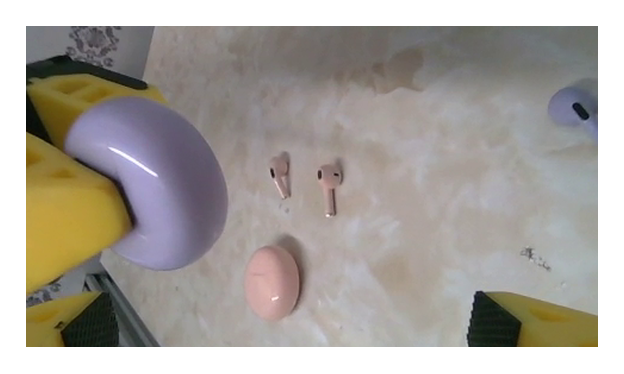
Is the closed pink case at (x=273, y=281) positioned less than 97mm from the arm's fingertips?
no
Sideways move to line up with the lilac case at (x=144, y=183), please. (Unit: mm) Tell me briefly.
About 35mm to the left.
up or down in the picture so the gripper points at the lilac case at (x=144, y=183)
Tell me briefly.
Camera frame says up.
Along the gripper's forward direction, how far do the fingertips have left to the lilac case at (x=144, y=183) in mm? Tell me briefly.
25mm forward.
